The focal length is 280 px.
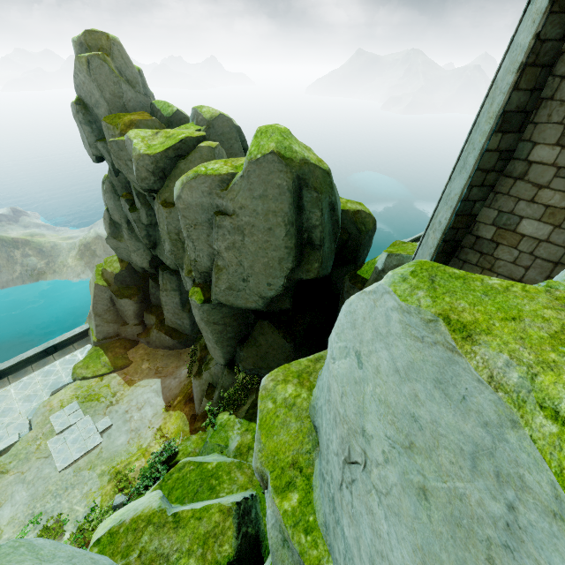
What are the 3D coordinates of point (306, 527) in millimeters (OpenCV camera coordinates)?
(336, 3391, 3910)

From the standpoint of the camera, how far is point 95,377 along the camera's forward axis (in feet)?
69.6

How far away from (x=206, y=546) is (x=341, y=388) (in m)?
5.17

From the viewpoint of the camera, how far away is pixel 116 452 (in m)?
17.1

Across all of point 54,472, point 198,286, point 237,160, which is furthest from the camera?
point 54,472

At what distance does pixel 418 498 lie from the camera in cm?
243

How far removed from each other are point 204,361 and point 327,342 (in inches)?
332

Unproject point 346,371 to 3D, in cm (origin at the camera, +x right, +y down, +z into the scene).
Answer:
(89, 123, 392)

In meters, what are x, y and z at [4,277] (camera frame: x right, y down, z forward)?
(-46.10, -0.81, 46.91)

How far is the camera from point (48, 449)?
17.2m

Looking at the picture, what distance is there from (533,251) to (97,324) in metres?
27.0

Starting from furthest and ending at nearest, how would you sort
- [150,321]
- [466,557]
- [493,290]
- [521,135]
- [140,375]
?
[150,321], [140,375], [521,135], [493,290], [466,557]

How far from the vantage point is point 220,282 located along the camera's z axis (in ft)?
31.4

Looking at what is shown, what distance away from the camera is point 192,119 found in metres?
14.6

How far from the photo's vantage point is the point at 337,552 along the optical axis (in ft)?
11.1

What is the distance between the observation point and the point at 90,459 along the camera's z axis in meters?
16.8

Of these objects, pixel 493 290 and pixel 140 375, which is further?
pixel 140 375

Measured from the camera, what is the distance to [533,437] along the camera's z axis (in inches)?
78.7

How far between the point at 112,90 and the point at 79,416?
19.8 meters

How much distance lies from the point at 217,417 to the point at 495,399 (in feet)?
31.4

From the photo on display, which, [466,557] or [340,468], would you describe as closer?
[466,557]

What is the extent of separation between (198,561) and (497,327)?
23.4ft

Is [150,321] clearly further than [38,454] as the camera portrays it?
Yes
